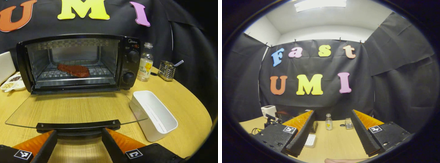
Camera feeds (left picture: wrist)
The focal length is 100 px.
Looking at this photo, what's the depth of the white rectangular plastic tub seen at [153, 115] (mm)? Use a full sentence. From where the picture was taken, the white rectangular plastic tub seen at [153, 115] is about 235 mm away.
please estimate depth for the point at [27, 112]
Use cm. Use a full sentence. In camera coordinates, the point at [27, 112] has a depth of 18 cm.
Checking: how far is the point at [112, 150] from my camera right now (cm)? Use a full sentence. Seen from the camera, the point at [112, 150] lies at a depth of 9 cm.
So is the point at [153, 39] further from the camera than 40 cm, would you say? Yes
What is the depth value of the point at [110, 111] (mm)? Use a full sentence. From where the picture was taken, the point at [110, 111] is about 243 mm away.
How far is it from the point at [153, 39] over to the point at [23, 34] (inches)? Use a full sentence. Between the point at [153, 39] and the point at [23, 34], the distance is 36 in.
